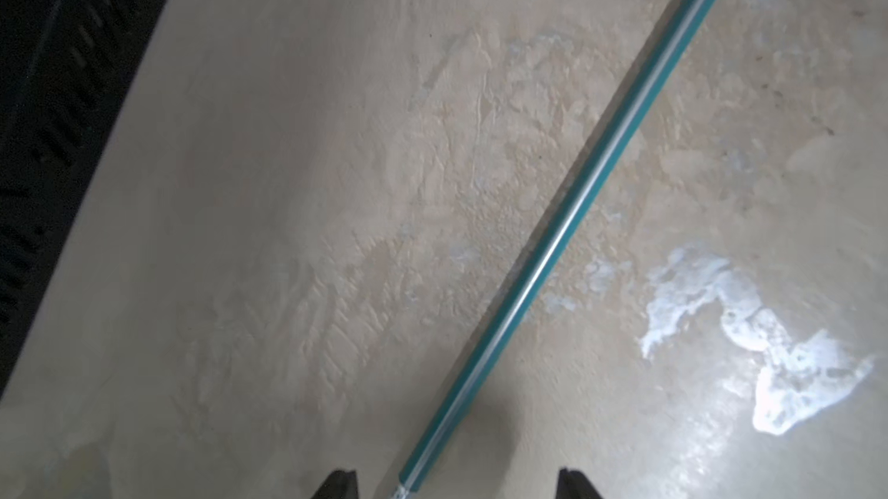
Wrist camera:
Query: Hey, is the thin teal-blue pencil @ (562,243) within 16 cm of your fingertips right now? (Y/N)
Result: Y
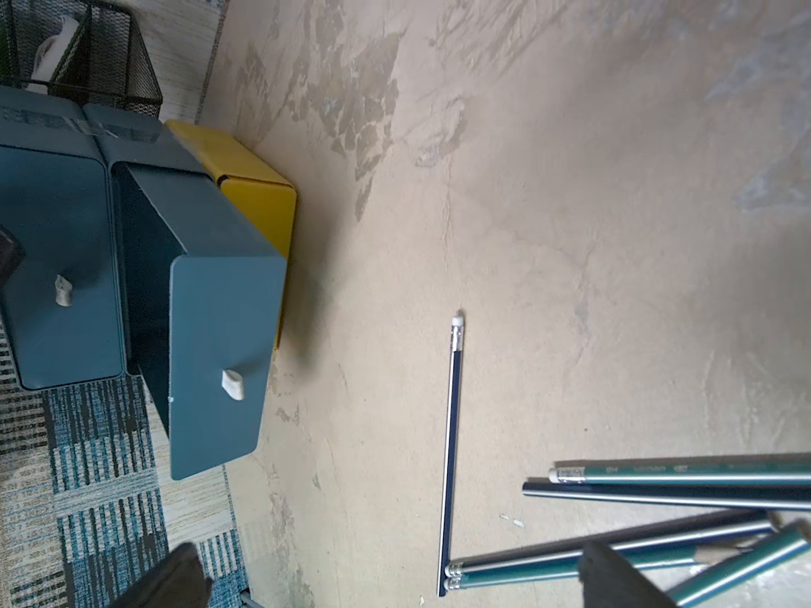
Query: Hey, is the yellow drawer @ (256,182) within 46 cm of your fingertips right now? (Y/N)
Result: Y
